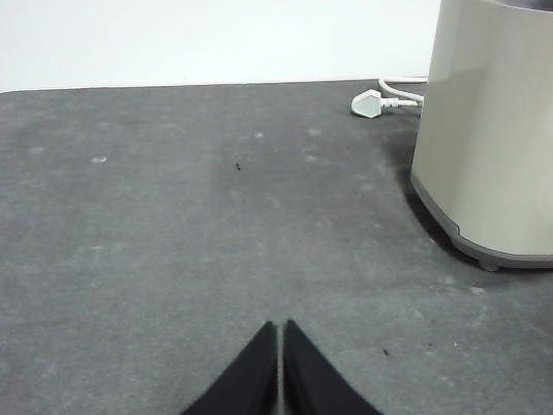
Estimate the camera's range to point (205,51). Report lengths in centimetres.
69.8 centimetres
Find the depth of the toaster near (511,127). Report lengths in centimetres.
27.9 centimetres
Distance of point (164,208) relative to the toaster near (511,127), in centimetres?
27.5 centimetres
